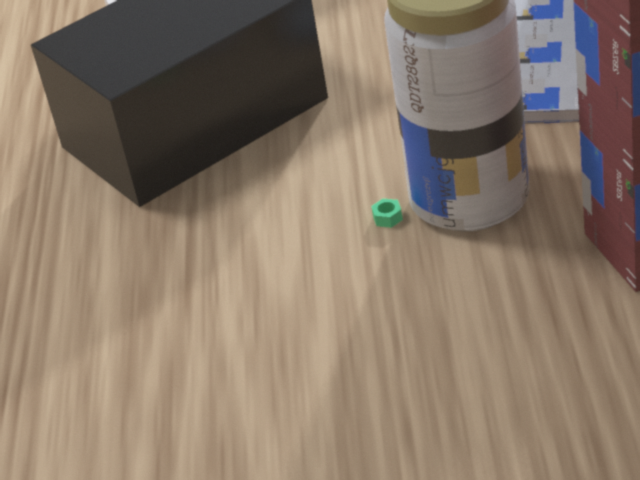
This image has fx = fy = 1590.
Query: What's the depth to the nut near x=387, y=213? Reply in plain English.
Result: The estimated depth of the nut near x=387, y=213 from the camera is 919 millimetres.
Query: What's the depth to point x=36, y=326? Reply in plain English.
Result: The estimated depth of point x=36, y=326 from the camera is 900 millimetres.
Query: What's the depth to the box near x=177, y=84? Reply in plain English.
Result: The estimated depth of the box near x=177, y=84 from the camera is 946 millimetres.
